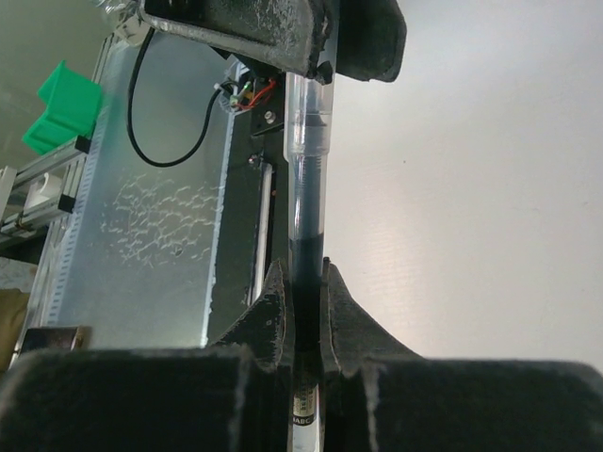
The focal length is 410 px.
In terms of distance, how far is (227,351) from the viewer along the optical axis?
0.120 ft

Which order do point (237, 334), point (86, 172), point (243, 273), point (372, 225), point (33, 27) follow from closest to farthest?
point (237, 334), point (372, 225), point (243, 273), point (86, 172), point (33, 27)

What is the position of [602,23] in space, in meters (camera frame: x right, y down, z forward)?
(0.233, -0.157, 0.304)

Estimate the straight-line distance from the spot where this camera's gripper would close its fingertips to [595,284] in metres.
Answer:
0.214

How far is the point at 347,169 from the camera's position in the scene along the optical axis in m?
0.401

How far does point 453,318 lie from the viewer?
297 mm

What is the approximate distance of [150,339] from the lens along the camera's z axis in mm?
487

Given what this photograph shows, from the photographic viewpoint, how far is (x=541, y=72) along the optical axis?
319 mm

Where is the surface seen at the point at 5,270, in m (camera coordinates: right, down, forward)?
(-1.259, 0.190, 1.748)

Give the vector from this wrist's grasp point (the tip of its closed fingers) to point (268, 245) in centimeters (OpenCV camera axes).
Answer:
(-3.8, 0.3, 28.0)

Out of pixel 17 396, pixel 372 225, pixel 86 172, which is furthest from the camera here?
pixel 86 172

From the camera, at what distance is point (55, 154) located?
805 millimetres

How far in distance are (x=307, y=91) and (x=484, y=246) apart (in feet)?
0.815

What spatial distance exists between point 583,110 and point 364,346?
0.310 meters

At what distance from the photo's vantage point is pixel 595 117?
285 mm

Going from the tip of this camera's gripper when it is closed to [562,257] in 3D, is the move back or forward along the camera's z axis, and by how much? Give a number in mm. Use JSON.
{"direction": "forward", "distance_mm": 119}

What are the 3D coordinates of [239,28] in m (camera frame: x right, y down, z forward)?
(-0.016, -0.052, 0.107)

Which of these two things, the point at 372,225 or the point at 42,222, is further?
the point at 42,222

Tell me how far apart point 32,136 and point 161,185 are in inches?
15.86

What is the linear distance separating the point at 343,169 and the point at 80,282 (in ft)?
1.513

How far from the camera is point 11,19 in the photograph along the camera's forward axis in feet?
5.002

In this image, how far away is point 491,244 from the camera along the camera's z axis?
0.299 meters

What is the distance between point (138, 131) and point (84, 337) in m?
0.331

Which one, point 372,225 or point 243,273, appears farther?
point 243,273

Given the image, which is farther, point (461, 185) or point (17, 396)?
point (461, 185)

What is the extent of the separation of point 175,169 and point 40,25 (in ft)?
4.857

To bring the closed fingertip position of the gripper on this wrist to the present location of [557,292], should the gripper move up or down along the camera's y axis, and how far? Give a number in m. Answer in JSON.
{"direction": "down", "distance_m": 0.027}
